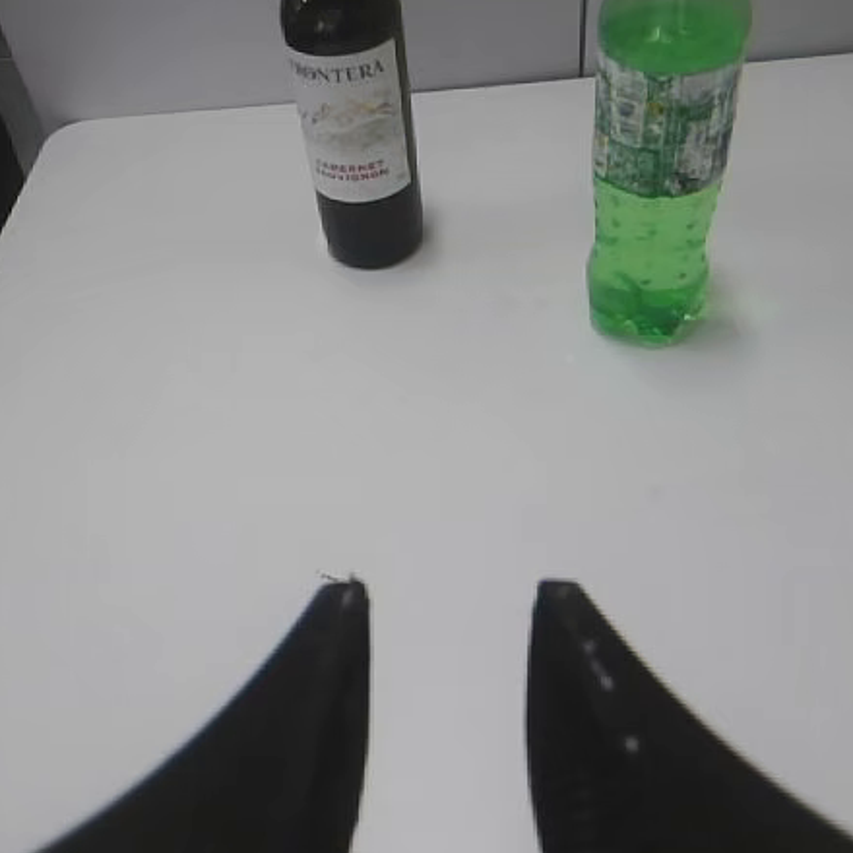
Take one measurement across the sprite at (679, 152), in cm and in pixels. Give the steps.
Physical size ~ 5.8 cm
Endpoints: (591, 147), (727, 156)
Apparent size = sqrt((727 - 591)**2 + (156 - 147)**2) = 136 px
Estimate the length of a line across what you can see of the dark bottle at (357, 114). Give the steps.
Physical size ~ 5.6 cm
Endpoints: (301, 120), (409, 109)
Apparent size = sqrt((409 - 301)**2 + (120 - 109)**2) = 109 px
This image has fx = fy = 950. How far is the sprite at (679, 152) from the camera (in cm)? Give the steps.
Depth = focal length * physical size / apparent size = 950 * 5.8 / 136 = 40.5 cm
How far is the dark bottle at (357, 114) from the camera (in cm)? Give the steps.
Depth = focal length * physical size / apparent size = 950 * 5.6 / 109 = 48.8 cm
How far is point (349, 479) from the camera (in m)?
0.448
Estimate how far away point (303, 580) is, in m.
0.411
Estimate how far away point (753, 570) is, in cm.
40.2
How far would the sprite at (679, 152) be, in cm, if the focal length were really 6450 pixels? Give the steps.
Depth = focal length * physical size / apparent size = 6450 * 5.8 / 136 = 275.1 cm
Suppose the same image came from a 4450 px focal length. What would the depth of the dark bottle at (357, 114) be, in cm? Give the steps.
Depth = focal length * physical size / apparent size = 4450 * 5.6 / 109 = 228.6 cm
